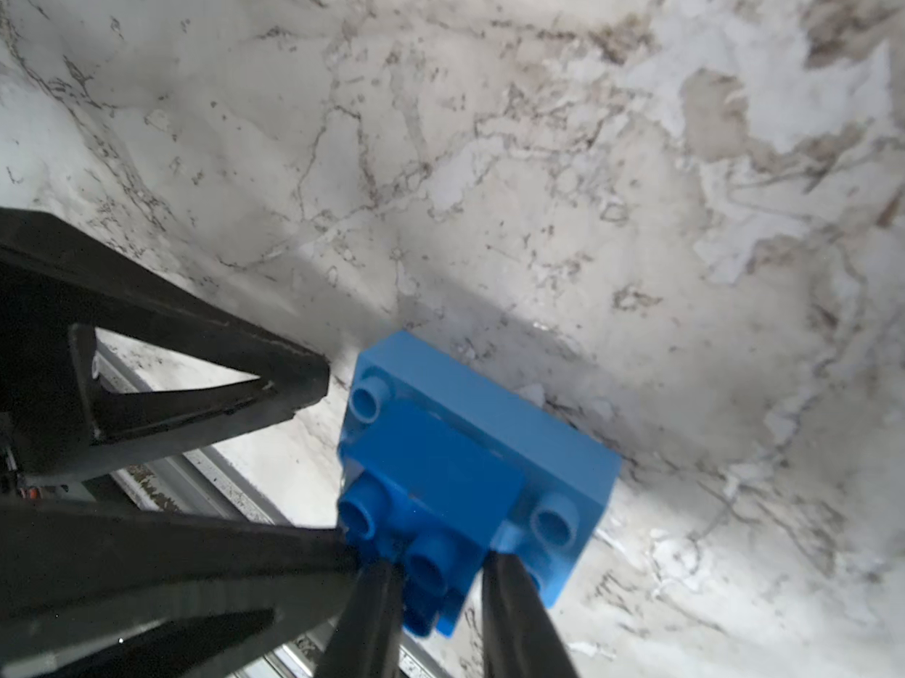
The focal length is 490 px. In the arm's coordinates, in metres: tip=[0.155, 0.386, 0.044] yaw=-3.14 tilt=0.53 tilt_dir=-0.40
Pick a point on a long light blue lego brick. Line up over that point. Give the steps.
Long light blue lego brick: at (490, 421)
Spot straight below the gripper: (432, 588)
Gap right in the image ~ 0.003 m
Gap up in the image ~ 0.025 m
Image right, in the arm's axes = (cos(yaw), sin(yaw)) = (cos(-3.14), sin(-3.14)) = (-1.000, -0.002)
Image up, in the arm's axes = (-sin(yaw), cos(yaw)) = (0.002, -1.000)
Move = gap right * image right + gap up * image up = 0.003 * (-1.000, -0.002) + 0.025 * (0.002, -1.000) = (-0.003, -0.025) m
Target = tip + move = (0.155, 0.386) + (-0.003, -0.025) = (0.152, 0.361) m
Length of the move = sqrt((-0.003)**2 + (-0.025)**2) = 0.025 m
Lined up already (within 0.02 m)? 0.025 >= 0.02, so no
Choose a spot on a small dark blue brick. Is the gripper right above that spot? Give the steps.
Small dark blue brick: at (439, 473)
Spot straight below the gripper: (432, 588)
Gap right in the image ~ -0.002 m
Gap up in the image ~ 0.020 m
Image right, in the arm's axes = (cos(yaw), sin(yaw)) = (cos(-3.14), sin(-3.14)) = (-1.000, -0.002)
Image up, in the arm's axes = (-sin(yaw), cos(yaw)) = (0.002, -1.000)
Move = gap right * image right + gap up * image up = -0.002 * (-1.000, -0.002) + 0.020 * (0.002, -1.000) = (0.002, -0.020) m
Target = tip + move = (0.155, 0.386) + (0.002, -0.020) = (0.157, 0.366) m
Length of the move = sqrt(0.002**2 + (-0.020)**2) = 0.02010 m
Lined up (within 0.02 m)? 0.02010 >= 0.02, so no
